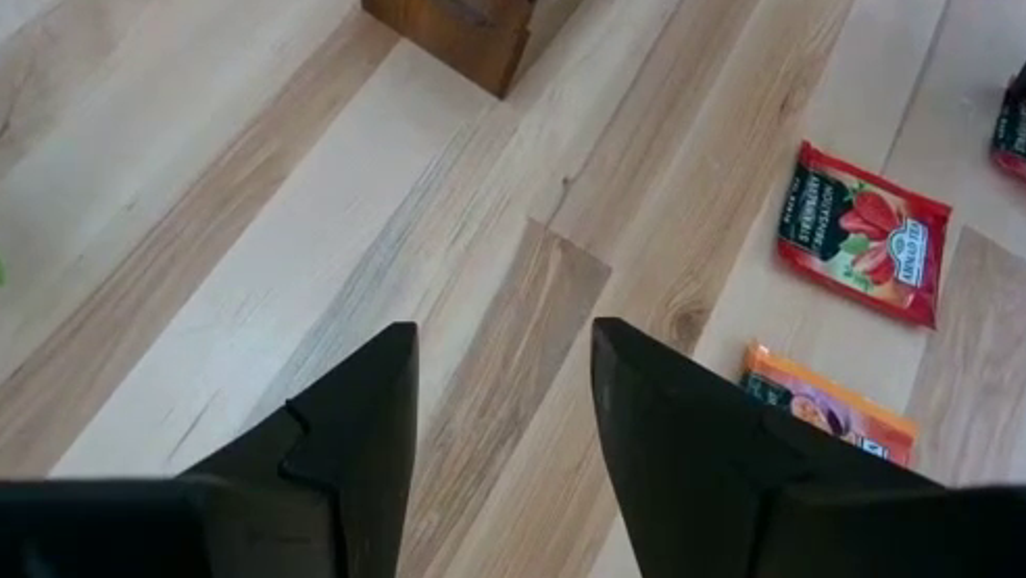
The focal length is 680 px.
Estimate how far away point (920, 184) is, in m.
0.32
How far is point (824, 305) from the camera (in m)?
0.29
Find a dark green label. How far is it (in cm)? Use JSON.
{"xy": [816, 205], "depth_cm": 29.9}
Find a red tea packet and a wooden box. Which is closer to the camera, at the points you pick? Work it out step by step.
Red tea packet: pixel (864, 228), depth ≈ 29.8 cm
Wooden box: pixel (466, 3), depth ≈ 26.6 cm
Comparison: 26.6 < 29.8
Answer: wooden box
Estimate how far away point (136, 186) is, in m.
0.26
